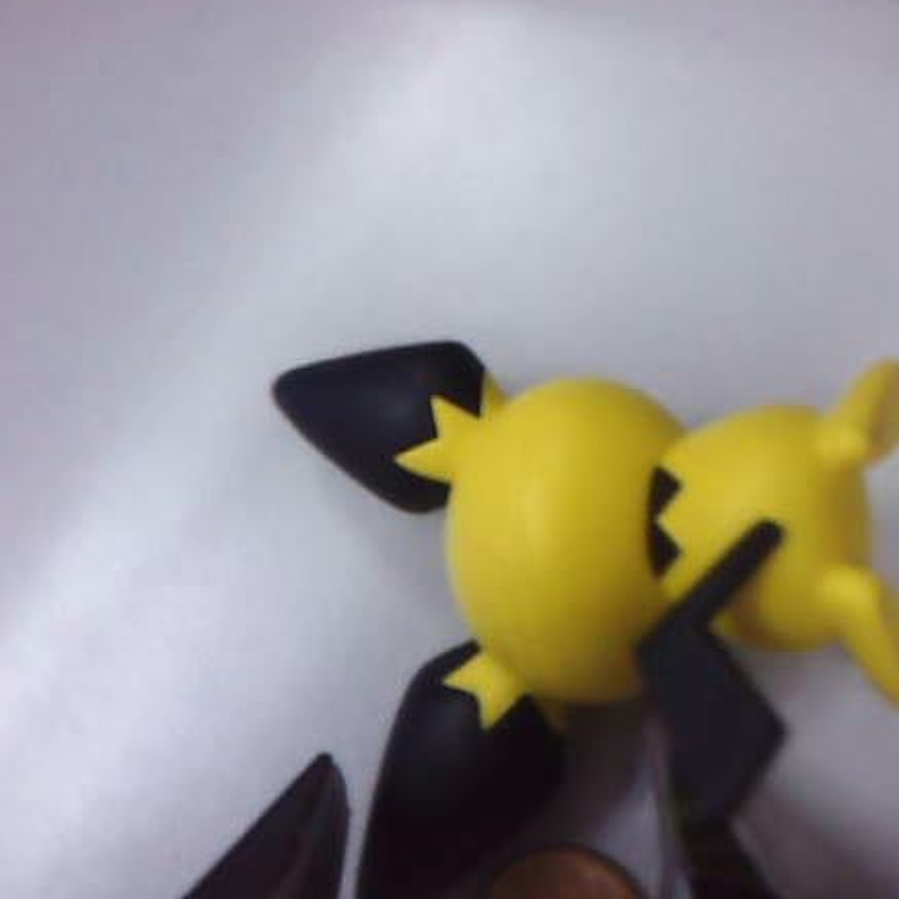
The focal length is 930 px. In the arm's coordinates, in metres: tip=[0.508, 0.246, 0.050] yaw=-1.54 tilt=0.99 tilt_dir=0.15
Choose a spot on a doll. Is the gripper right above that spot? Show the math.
Doll: pixel (628, 537)
Going straight down, the gripper lands at: (500, 766)
Error right in the picture: about 0.015 m
Error up in the picture: about 0.019 m
Picture right, in the arm's axes = (cos(yaw), sin(yaw)) = (cos(-1.54), sin(-1.54)) = (0.031, -1.000)
Picture up, in the arm's axes = (-sin(yaw), cos(yaw)) = (1.000, 0.031)
Move = error right * picture right + error up * picture up = 0.015 * (0.031, -1.000) + 0.019 * (1.000, 0.031) = (0.019, -0.014) m
New position = tip + move = (0.508, 0.246) + (0.019, -0.014) = (0.527, 0.232) m
Length of the move = sqrt(0.019^2 + (-0.014)^2) = 0.024 m
Lined up (within 0.02 m)? 0.024 >= 0.02, so no
